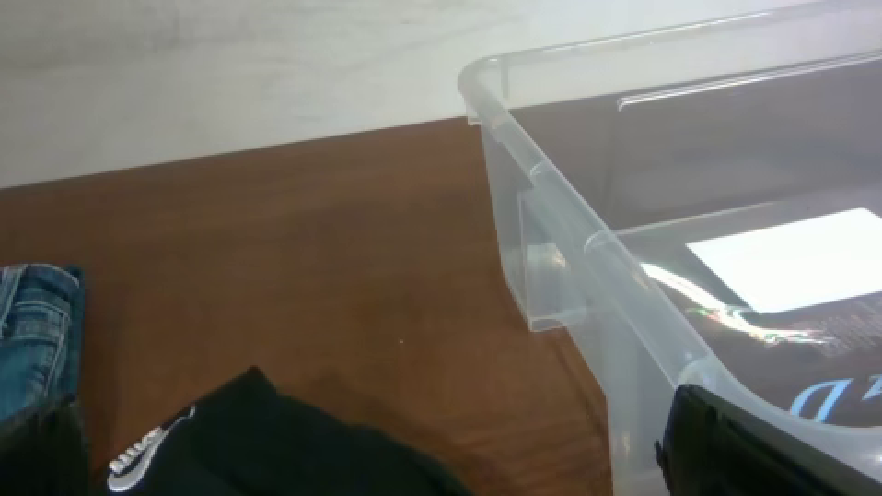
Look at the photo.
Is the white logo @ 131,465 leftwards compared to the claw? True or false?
true
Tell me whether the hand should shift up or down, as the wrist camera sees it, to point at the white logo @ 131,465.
down
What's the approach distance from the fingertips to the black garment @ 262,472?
approximately 9.6 centimetres
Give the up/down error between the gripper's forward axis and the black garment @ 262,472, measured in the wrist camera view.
down by 12.6 centimetres
